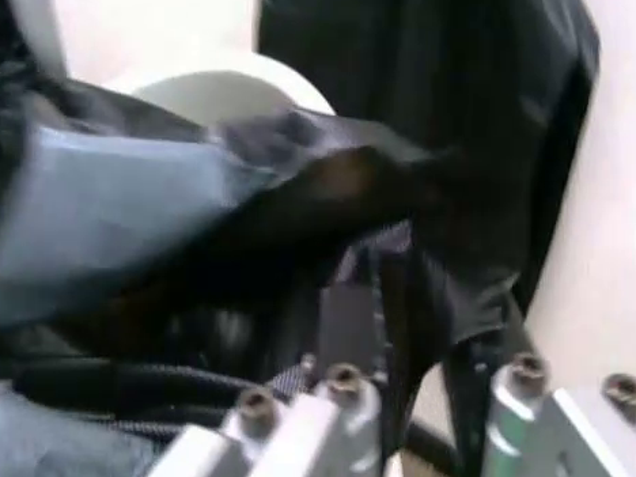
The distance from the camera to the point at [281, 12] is 39.4 centimeters.
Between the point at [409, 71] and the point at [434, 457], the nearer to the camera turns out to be the point at [409, 71].
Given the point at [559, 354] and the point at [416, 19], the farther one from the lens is the point at [559, 354].
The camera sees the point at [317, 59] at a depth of 41.2 centimeters.
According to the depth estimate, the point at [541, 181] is 35.3 centimeters from the camera.
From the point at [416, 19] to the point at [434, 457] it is 43.7 centimeters.
